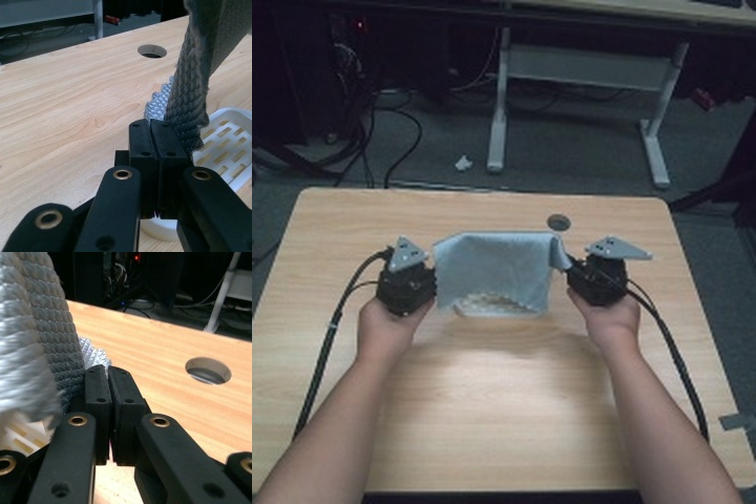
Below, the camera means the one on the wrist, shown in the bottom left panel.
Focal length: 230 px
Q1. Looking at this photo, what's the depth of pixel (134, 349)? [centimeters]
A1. 31.2 centimeters

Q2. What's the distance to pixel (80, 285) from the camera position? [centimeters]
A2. 143.2 centimeters

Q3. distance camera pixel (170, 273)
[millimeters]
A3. 1432 millimeters

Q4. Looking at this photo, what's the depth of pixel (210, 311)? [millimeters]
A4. 1790 millimeters

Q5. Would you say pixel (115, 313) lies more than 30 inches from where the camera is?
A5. no

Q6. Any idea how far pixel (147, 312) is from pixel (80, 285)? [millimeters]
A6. 566 millimeters

